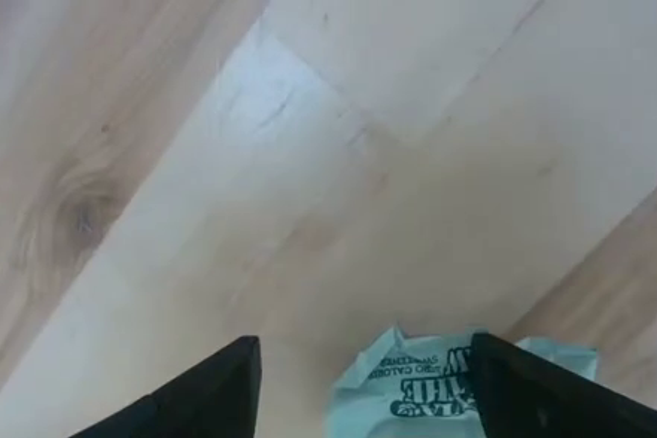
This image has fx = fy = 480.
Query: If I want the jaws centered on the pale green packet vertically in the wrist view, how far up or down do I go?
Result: down by 0.5 inches
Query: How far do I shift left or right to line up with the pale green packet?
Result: right by 0.3 inches
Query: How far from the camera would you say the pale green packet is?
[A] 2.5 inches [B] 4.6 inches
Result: [B]
